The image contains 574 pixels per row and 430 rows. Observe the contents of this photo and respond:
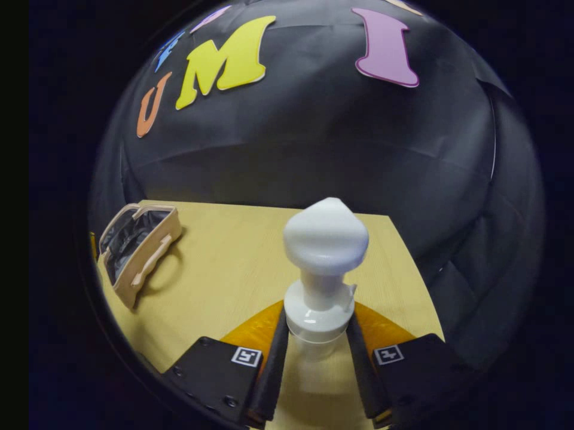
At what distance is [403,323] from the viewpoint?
0.691ft

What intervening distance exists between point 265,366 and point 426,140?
2.068 ft

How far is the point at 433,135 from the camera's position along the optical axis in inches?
16.06

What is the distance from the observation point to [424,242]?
60.3 cm

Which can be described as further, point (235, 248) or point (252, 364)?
point (235, 248)

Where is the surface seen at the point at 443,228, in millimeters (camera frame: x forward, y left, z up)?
(554, -573, -41)

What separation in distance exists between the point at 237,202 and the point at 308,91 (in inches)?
17.41

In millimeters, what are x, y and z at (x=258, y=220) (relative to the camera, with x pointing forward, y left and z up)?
(494, 72, -15)

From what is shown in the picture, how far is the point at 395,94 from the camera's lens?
1.220 ft

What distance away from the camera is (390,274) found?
0.31 meters

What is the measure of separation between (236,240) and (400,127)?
1.749ft

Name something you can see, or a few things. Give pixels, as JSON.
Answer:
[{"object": "open suitcase", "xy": [140, 254]}]

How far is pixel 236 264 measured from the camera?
35.2cm

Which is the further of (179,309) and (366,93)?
(366,93)

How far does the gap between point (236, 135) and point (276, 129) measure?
0.12 m

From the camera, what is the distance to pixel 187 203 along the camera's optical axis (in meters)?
0.61

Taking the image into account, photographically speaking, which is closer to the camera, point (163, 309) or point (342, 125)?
point (163, 309)

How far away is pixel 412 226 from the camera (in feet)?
1.89
